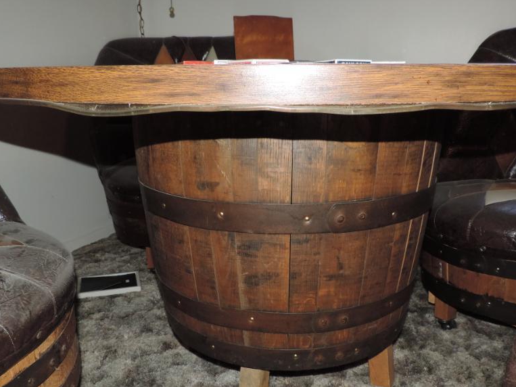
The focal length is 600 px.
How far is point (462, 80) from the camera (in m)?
0.92
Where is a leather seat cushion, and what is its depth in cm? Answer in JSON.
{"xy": [501, 216], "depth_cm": 146.2}
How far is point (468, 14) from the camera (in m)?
2.10
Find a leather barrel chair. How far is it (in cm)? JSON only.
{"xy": [120, 128], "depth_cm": 209.9}
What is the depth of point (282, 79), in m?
0.88
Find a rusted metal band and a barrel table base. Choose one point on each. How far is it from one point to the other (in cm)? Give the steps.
Rusted metal band: at (287, 214), depth ≈ 109.5 cm
Barrel table base: at (287, 237), depth ≈ 112.1 cm
Offset in the image plane ≈ 4.2 cm
Depth offset = 112.1 - 109.5 = 2.6 cm
Distance = √(offset in the image plane² + depth offset²) = √(4.2² + 2.6²) = 4.9 cm
